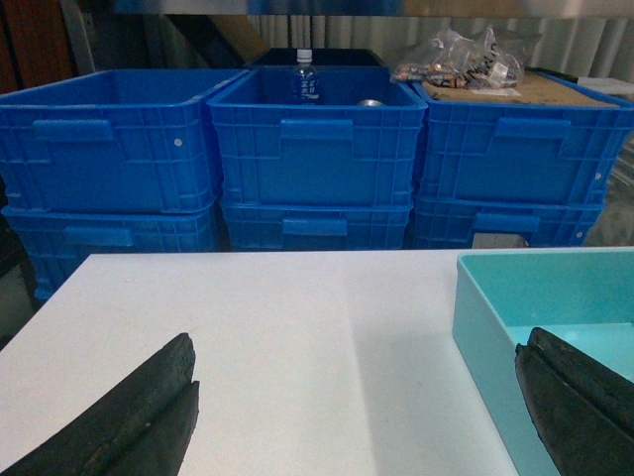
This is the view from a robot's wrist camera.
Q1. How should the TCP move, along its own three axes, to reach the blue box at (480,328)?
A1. 13.3cm right / 18.0cm down / 20.2cm forward

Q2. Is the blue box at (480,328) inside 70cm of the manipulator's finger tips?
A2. yes

